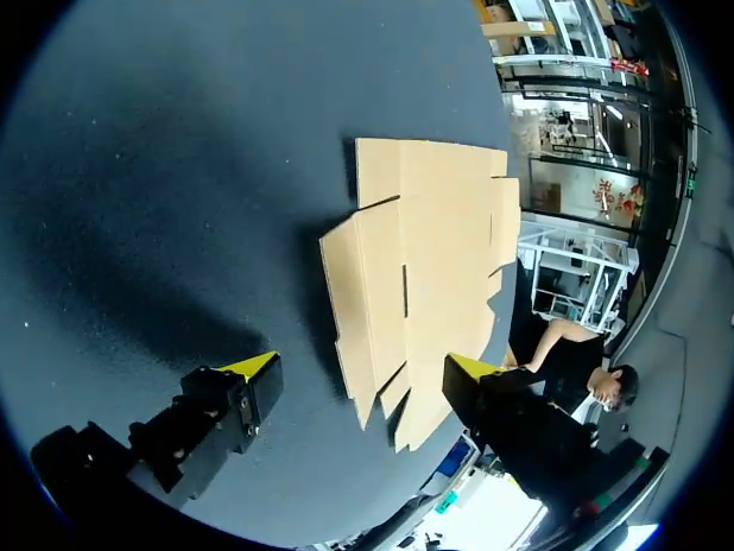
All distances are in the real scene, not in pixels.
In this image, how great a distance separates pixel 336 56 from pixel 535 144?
493.6 centimetres

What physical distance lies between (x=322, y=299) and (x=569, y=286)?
11.432 feet

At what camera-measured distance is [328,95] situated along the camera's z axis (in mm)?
101

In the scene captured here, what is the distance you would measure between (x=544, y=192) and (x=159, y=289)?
4.712 meters

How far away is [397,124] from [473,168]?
120 mm

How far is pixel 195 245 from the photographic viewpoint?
0.260ft

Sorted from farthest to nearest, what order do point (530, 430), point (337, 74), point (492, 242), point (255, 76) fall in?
point (492, 242)
point (337, 74)
point (255, 76)
point (530, 430)

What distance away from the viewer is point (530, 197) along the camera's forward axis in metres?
3.502

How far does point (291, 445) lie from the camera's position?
5.45 inches

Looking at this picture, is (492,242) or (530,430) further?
(492,242)

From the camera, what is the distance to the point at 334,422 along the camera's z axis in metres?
0.164

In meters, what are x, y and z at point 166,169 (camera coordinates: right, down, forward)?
(-0.072, -0.038, 0.063)

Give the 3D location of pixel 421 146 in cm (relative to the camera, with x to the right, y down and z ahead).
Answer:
(3.8, -8.9, 15.5)

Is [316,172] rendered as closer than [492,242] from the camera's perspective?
Yes

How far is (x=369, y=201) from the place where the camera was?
0.135 m

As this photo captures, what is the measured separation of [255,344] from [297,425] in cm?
7.2

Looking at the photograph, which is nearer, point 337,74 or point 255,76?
point 255,76

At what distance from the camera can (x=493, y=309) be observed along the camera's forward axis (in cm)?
40.0

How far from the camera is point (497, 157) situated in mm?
267

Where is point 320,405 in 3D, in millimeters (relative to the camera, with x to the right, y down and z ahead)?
(-31, 87, 149)

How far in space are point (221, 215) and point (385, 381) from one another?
17.2 cm

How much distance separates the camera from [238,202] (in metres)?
0.088

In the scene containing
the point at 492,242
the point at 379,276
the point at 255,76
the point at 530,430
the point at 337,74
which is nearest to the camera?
the point at 530,430
